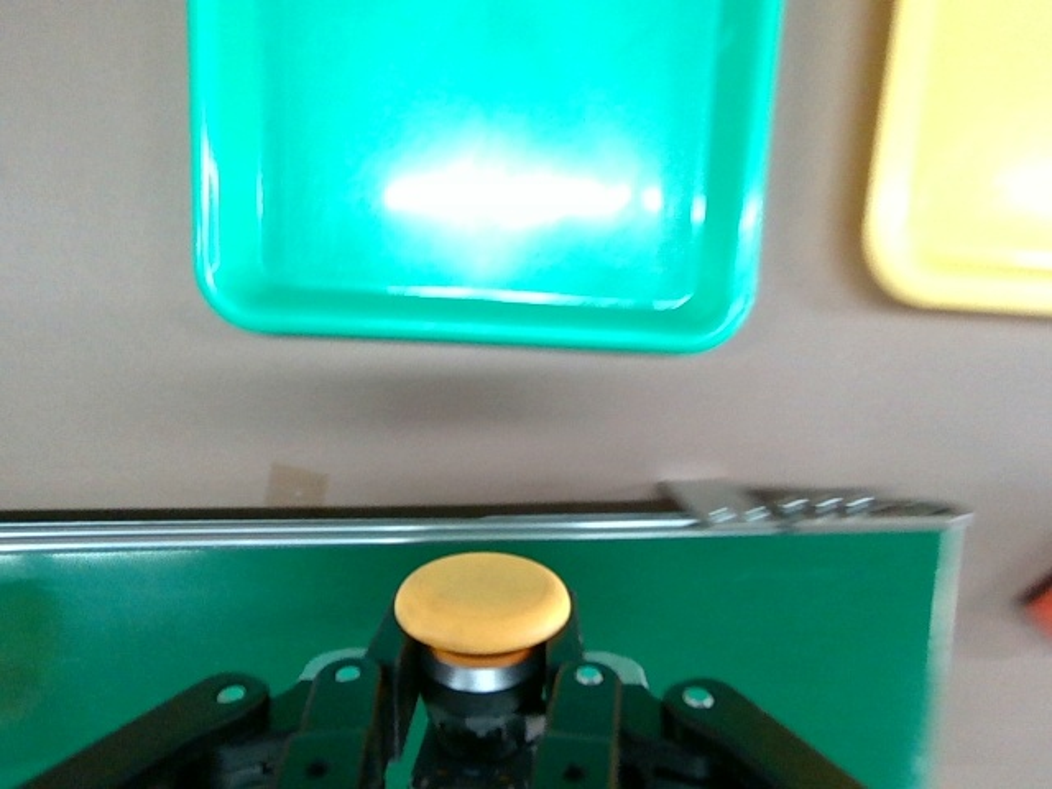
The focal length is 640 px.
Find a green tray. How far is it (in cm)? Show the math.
Position in the image: (477, 99)
Opposite edges: (191, 176), (765, 176)
Size in the image = 765 - 191 = 574 px
True size ≈ 25.4 cm
Depth = focal length * true size / size in the image = 640 * 25.4 / 574 = 28.3 cm
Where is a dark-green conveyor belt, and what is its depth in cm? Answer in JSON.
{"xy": [165, 610], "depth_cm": 25.7}
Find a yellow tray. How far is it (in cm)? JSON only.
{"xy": [970, 165], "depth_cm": 30.8}
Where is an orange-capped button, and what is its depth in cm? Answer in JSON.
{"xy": [480, 605], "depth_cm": 13.2}
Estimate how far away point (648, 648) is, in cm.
27.0
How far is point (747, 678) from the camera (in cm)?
27.5
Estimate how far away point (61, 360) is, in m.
0.309
